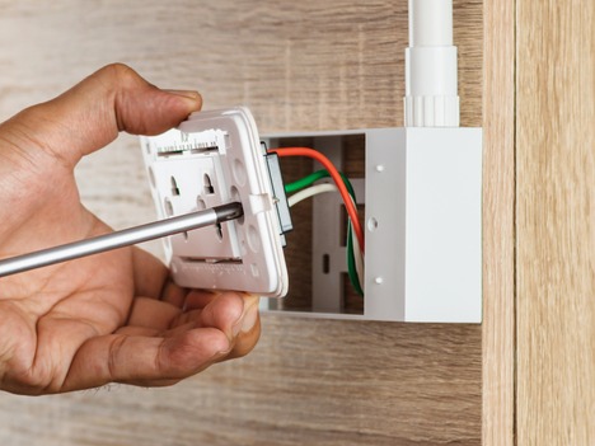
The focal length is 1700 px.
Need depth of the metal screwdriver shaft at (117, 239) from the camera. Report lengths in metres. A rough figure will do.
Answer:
0.69
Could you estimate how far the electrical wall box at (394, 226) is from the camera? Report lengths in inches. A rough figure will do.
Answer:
27
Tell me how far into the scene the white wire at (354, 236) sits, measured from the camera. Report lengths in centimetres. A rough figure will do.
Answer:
73
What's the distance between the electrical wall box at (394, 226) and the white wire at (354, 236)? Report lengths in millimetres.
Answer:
39
